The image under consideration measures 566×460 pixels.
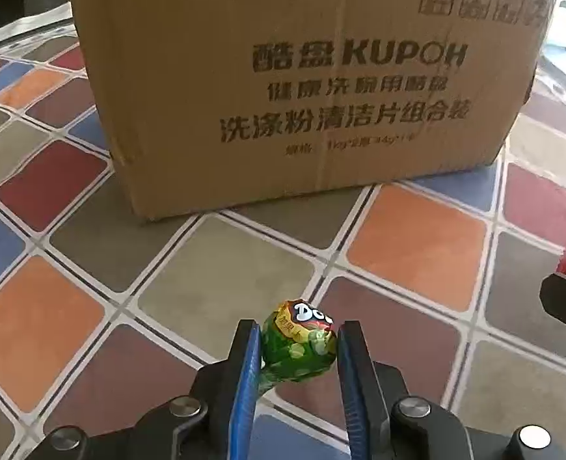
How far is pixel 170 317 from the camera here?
17.5cm

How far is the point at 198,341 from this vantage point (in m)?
0.167

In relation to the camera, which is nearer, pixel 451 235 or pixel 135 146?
pixel 135 146

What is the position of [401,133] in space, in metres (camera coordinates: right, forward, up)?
(0.062, 0.198, 0.051)

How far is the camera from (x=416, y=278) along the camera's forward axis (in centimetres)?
19.0

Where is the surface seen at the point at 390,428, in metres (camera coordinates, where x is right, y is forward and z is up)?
(0.022, 0.074, -0.041)

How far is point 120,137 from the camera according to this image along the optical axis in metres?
0.160

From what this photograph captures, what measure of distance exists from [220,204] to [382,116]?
0.310 ft

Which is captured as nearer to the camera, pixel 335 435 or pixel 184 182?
pixel 335 435

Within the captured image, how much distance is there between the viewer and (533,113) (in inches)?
11.82

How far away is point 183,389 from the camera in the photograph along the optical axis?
0.153 m

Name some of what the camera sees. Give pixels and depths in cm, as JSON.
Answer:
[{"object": "patterned tablecloth", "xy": [37, 336], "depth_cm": 16.4}, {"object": "green-wrapped round candy", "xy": [300, 350], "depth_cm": 11.3}]

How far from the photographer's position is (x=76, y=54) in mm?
368

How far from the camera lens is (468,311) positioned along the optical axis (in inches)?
6.94

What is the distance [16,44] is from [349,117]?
1.665 feet

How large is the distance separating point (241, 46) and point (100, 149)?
0.157m

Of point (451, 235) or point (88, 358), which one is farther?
point (451, 235)

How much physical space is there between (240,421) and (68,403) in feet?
0.372
